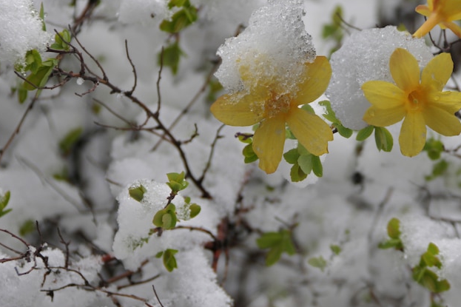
Say the depth of the snow pile at (366,68). Measure in mm.
about 208 mm
I want to know how far the yellow flower at (280,112) is from the camera. Measure in mm.
about 201 mm
How far back from the lens is pixel (367,54)? Measure in mm.
about 209 mm
If you measured from the camera, would the flower petal at (269,143) or pixel (179,284) be closer?
the flower petal at (269,143)
If I'm looking through this camera, how far away is pixel (297,80)? Measure in mm.
about 200 mm
How far does pixel (367,54) sit from the yellow flower at (280,112)? Measure in mm.
about 29 mm
